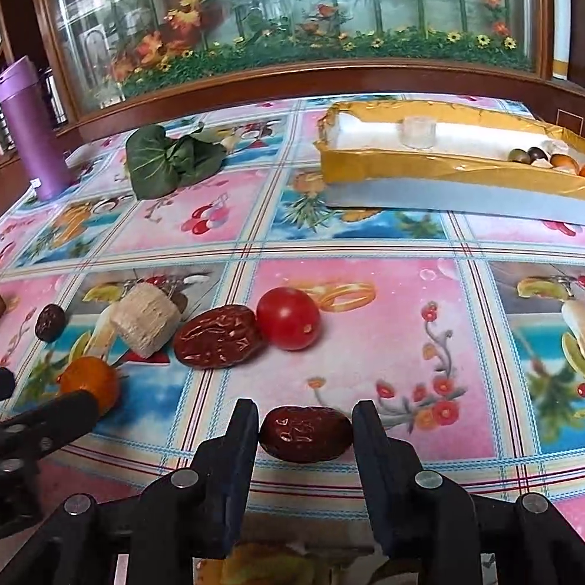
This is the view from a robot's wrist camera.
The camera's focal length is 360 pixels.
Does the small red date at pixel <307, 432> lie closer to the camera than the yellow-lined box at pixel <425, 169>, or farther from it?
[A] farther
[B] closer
[B] closer

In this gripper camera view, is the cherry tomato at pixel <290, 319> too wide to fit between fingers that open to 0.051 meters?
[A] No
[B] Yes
[A] No

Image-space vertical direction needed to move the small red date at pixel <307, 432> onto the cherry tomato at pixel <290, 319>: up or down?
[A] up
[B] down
[A] up

